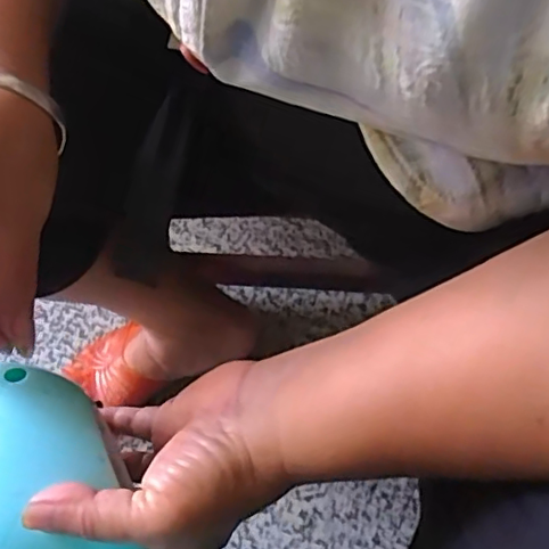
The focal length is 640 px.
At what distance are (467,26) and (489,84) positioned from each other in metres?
0.017

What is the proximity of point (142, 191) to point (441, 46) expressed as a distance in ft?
0.806

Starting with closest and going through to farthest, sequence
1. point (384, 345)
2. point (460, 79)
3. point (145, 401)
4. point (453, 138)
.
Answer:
point (460, 79) < point (453, 138) < point (384, 345) < point (145, 401)

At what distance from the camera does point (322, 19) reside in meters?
0.160

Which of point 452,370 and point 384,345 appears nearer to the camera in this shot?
point 452,370

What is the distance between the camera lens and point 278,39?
170mm

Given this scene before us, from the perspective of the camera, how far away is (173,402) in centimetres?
29.6

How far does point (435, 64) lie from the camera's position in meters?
0.152

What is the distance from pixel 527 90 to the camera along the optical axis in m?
0.149

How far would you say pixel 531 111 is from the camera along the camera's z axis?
0.152 m

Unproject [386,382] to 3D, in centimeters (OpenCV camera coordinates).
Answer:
(3.6, 3.7, 22.1)

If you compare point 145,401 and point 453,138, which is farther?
point 145,401

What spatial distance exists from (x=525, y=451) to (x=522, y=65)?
117 millimetres

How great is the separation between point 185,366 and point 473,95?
18.15 inches

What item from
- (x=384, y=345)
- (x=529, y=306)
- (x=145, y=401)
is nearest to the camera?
(x=529, y=306)

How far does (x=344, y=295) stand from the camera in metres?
0.711

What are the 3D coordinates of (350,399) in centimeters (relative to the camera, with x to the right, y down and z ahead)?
(2.5, 4.4, 22.5)

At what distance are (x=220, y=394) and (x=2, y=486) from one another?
0.312 ft

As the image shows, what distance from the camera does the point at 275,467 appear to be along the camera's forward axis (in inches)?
9.11

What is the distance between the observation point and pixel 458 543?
24.0 centimetres

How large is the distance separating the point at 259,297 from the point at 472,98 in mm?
554

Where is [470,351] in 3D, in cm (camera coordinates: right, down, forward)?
(6.0, 2.5, 21.1)
